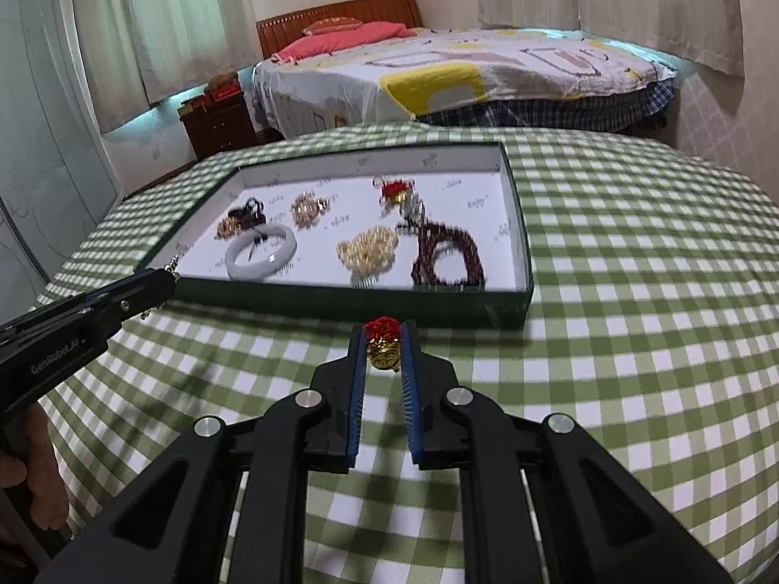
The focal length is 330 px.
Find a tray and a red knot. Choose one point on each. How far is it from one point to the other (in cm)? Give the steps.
Tray: at (338, 299), depth ≈ 19.4 cm
Red knot: at (383, 349), depth ≈ 12.9 cm
Gap in the image plane ≈ 2.8 cm
Depth gap = 19.4 - 12.9 = 6.5 cm
Total distance = √(gap in the image plane² + depth gap²) = √(2.8² + 6.5²) = 7.1 cm
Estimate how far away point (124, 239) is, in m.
0.402
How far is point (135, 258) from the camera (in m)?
0.340
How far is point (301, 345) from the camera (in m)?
0.203
